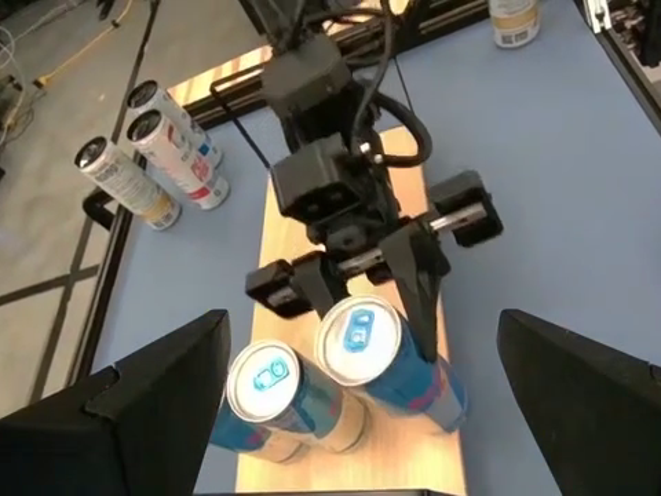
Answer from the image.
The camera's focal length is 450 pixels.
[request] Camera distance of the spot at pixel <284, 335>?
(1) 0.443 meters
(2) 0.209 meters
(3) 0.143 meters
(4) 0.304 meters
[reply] (1)
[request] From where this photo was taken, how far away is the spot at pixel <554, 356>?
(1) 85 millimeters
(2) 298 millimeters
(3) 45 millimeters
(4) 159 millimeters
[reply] (1)
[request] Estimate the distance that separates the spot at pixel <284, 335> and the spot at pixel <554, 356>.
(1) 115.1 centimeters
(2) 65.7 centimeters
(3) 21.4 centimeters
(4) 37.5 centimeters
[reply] (4)
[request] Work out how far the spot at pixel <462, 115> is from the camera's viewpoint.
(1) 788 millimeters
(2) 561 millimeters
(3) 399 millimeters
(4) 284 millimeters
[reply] (2)
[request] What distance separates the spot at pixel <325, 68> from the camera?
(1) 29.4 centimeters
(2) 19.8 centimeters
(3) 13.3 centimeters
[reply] (1)
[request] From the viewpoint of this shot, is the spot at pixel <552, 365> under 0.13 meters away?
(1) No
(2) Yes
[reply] (2)
